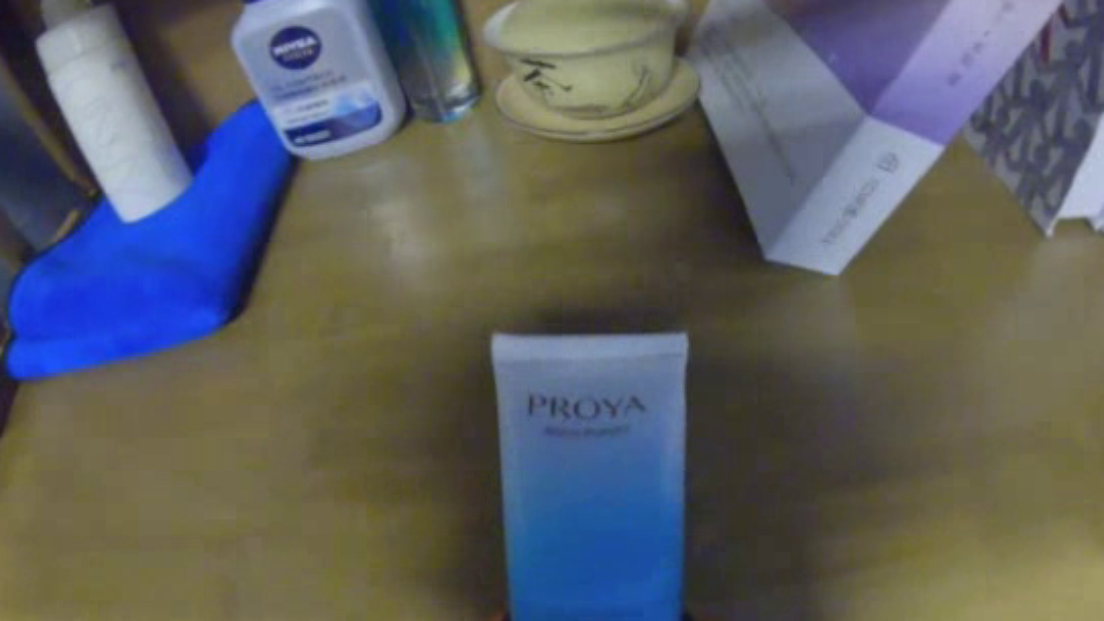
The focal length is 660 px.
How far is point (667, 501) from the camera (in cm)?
12.0
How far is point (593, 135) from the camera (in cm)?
25.2
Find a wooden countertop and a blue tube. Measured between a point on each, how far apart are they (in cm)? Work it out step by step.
Wooden countertop: at (1023, 479), depth: about 15.4 cm
Blue tube: at (591, 550), depth: about 11.9 cm
Difference in the image plane: about 11.8 cm
Depth difference = 15.4 - 11.9 = 3.5 cm
Distance = sqrt(difference in the image plane^2 + depth difference^2) = sqrt(11.8^2 + 3.5^2) = 12.3 cm
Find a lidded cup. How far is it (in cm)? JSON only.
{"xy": [589, 45], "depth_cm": 21.6}
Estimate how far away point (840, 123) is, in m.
0.160
